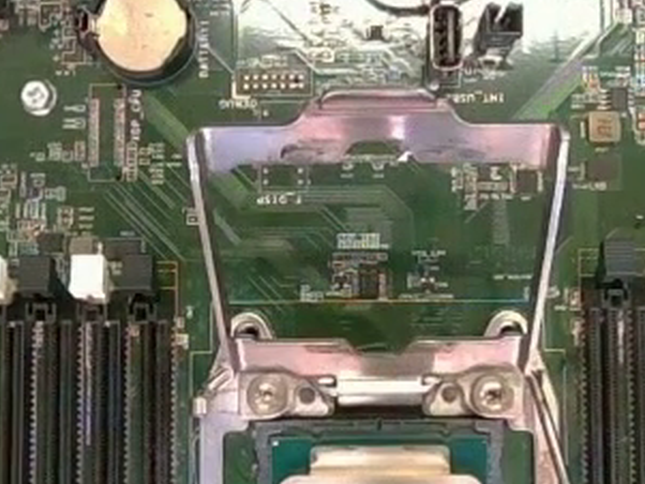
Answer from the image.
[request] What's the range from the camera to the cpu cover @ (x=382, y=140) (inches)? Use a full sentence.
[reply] Looking through the camera, the cpu cover @ (x=382, y=140) is about 7.2 inches away.
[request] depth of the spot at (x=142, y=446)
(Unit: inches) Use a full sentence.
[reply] Looking through the camera, the spot at (x=142, y=446) is about 7.1 inches away.
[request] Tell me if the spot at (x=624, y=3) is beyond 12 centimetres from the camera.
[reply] Yes
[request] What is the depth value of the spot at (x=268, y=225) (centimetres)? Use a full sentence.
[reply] The depth of the spot at (x=268, y=225) is 18.5 centimetres.
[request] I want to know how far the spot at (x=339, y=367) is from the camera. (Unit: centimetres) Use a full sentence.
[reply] In this image, the depth of the spot at (x=339, y=367) is roughly 17.8 centimetres.
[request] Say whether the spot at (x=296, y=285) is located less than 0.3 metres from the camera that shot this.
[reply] Yes
